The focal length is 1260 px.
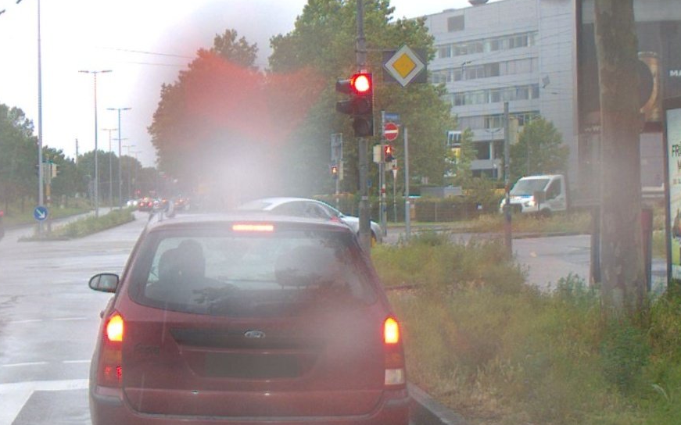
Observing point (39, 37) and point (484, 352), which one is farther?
point (39, 37)

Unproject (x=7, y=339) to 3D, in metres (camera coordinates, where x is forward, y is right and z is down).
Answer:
(5.94, -1.60, 0.58)

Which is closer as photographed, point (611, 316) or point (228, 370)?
point (228, 370)

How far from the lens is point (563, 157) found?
7.25 metres

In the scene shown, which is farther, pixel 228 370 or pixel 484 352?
pixel 484 352

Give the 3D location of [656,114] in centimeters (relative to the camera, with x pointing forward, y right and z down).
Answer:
(725, 174, -52)

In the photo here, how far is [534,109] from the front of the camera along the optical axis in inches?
288

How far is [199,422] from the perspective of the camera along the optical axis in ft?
19.7

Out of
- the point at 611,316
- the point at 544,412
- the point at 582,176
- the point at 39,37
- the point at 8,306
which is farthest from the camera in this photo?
the point at 39,37

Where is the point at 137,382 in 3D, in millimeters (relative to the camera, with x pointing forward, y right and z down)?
(6024, -975, 784)

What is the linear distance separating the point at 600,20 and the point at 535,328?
4764mm

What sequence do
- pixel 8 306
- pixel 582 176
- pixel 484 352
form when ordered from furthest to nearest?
pixel 484 352 > pixel 582 176 > pixel 8 306

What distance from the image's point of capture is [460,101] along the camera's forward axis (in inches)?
291

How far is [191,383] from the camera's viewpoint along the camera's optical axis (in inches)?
238

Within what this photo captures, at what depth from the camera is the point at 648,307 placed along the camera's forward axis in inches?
423

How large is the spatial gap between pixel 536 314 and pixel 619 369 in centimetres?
369

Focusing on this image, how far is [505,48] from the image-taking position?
7.30 meters

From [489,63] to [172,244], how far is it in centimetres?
227

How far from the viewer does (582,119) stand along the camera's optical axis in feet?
23.8

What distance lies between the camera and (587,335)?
10762 millimetres

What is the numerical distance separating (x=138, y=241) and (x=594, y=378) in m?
4.37

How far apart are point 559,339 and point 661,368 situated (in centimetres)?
133

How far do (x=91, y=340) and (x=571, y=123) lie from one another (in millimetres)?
3034
